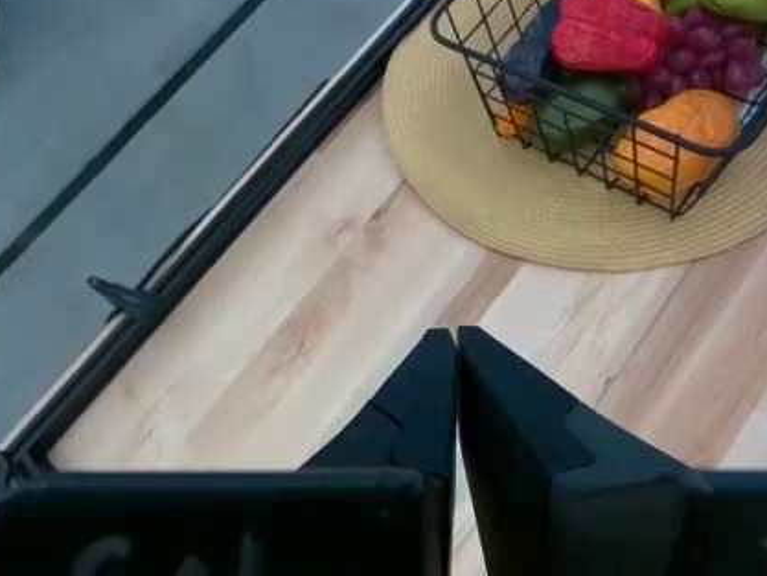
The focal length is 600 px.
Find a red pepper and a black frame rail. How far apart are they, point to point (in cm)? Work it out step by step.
Red pepper: pixel (607, 32), depth ≈ 40.7 cm
Black frame rail: pixel (19, 464), depth ≈ 46.6 cm
Gap in the image plane ≈ 54.6 cm
Depth gap = 46.6 − 40.7 = 5.9 cm
Straight-line distance = √(gap in the image plane² + depth gap²) = √(54.6² + 5.9²) = 54.9 cm
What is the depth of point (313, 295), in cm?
48.9
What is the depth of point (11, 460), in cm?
46.7
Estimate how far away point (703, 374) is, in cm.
38.3
